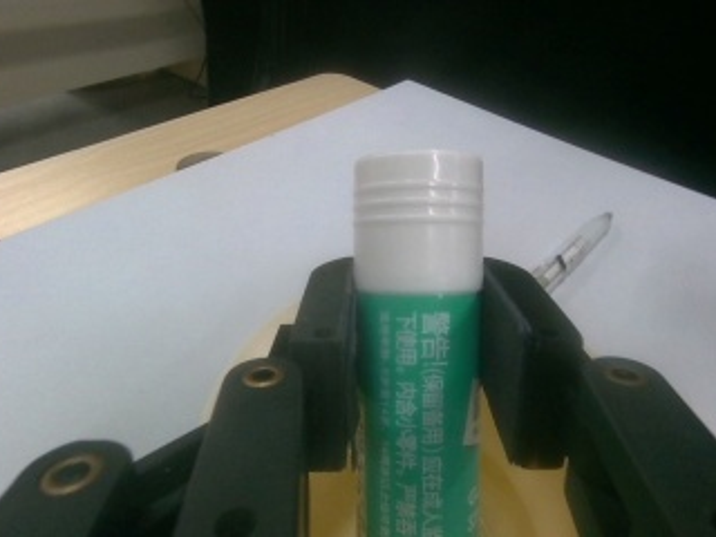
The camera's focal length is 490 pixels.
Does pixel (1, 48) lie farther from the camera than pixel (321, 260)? yes
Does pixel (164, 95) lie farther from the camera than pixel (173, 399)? yes
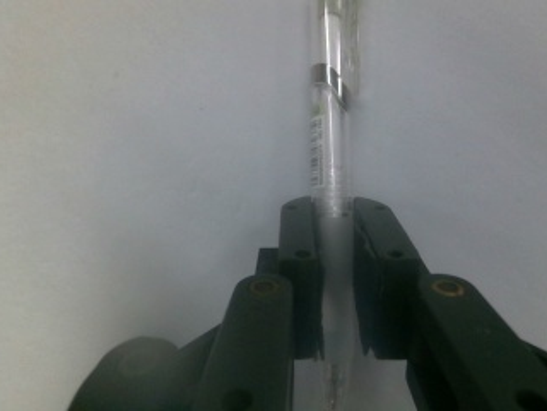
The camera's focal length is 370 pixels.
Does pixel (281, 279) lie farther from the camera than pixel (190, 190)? no
